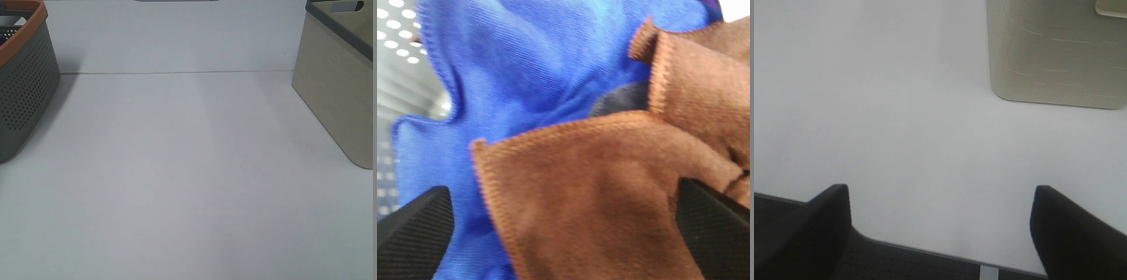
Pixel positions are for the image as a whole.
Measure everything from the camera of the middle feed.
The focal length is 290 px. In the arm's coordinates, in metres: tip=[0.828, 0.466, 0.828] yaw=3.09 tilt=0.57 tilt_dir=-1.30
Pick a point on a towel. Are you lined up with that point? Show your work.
Towel: at (610, 193)
Going straight down, the gripper lands at: (562, 202)
Error right in the picture: about 0.020 m
Error up in the picture: about 0.004 m
Picture right, in the arm's axes = (cos(yaw), sin(yaw)) = (cos(3.09), sin(3.09)) = (-0.999, 0.052)
Picture up, in the arm's axes = (-sin(yaw), cos(yaw)) = (-0.052, -0.999)
Move = error right * picture right + error up * picture up = 0.020 * (-0.999, 0.052) + 0.004 * (-0.052, -0.999) = (-0.020, -0.003) m
Target = tip + move = (0.828, 0.466) + (-0.020, -0.003) = (0.808, 0.463) m
Distance to move = sqrt((-0.020)^2 + (-0.003)^2) = 0.02022 m
Lined up (within 0.02 m)? 0.02022 >= 0.02, so no
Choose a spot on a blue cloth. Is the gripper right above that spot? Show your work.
Blue cloth: at (541, 65)
Going straight down, the gripper lands at: (562, 202)
Error right in the picture: about -0.020 m
Error up in the picture: about 0.075 m
Picture right, in the arm's axes = (cos(yaw), sin(yaw)) = (cos(3.09), sin(3.09)) = (-0.999, 0.052)
Picture up, in the arm's axes = (-sin(yaw), cos(yaw)) = (-0.052, -0.999)
Move = error right * picture right + error up * picture up = -0.020 * (-0.999, 0.052) + 0.075 * (-0.052, -0.999) = (0.016, -0.076) m
Target = tip + move = (0.828, 0.466) + (0.016, -0.076) = (0.844, 0.390) m
Distance to move = sqrt(0.016^2 + (-0.076)^2) = 0.078 m
Lined up (within 0.02 m)? 0.078 >= 0.02, so no
